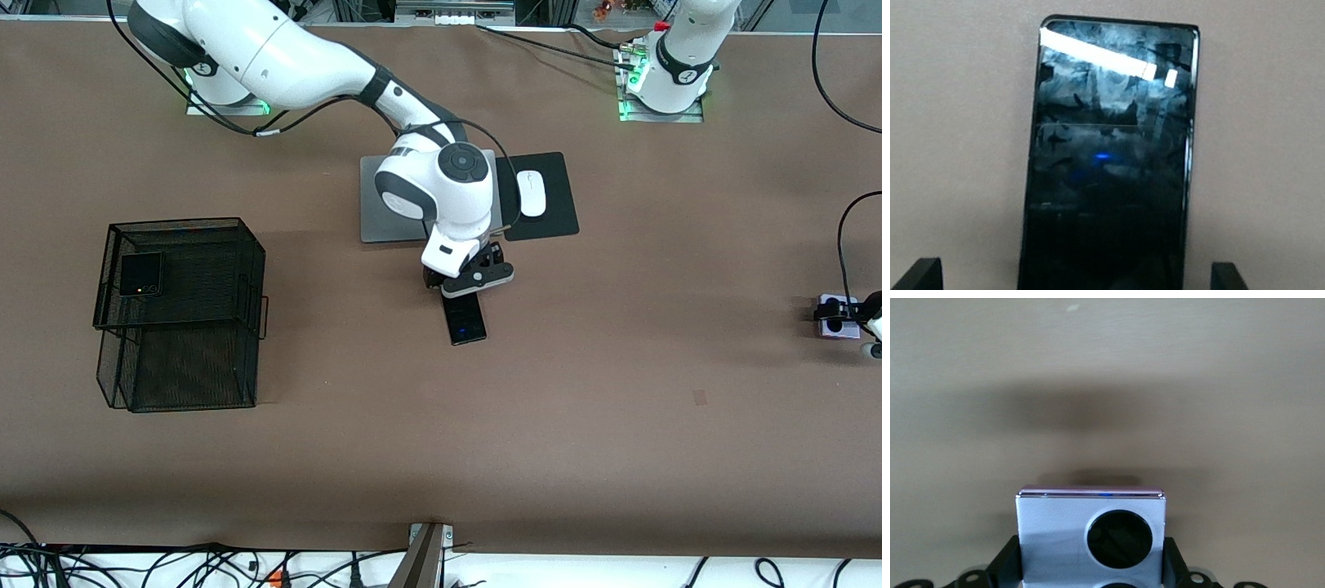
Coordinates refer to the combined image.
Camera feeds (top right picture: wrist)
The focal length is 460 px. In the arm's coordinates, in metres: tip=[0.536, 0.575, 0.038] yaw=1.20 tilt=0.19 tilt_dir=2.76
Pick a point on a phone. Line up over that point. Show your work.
Phone: at (1108, 199)
Where the gripper would land: (1084, 254)
Error right in the picture ≈ 0.011 m
Error up in the picture ≈ 0.022 m
Picture right, in the arm's axes = (cos(yaw), sin(yaw)) = (cos(1.20), sin(1.20)) = (0.362, 0.932)
Picture up, in the arm's axes = (-sin(yaw), cos(yaw)) = (-0.932, 0.362)
Move = error right · picture right + error up · picture up = 0.011 · (0.362, 0.932) + 0.022 · (-0.932, 0.362) = (-0.017, 0.018) m
Goal = tip + move = (0.536, 0.575) + (-0.017, 0.018) = (0.519, 0.593) m
Distance to move = √((-0.017)² + 0.018²) = 0.025 m
Lined up already (within 0.02 m)? 0.025 ≥ 0.02, so no
